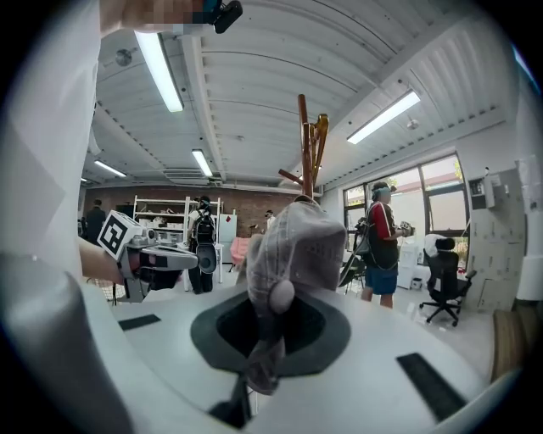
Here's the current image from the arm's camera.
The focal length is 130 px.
Query: depth of the spot at pixel x=362, y=184
Measure in m. Digits only.
Result: 3.40
Query: If I'm looking through this camera, how far away is the spot at pixel x=219, y=186 in m? Digits only.
Result: 4.29
Query: how much behind the spot at pixel x=228, y=240 is the spot at pixel x=328, y=204
Measure in m. Digits only.
Result: 0.95
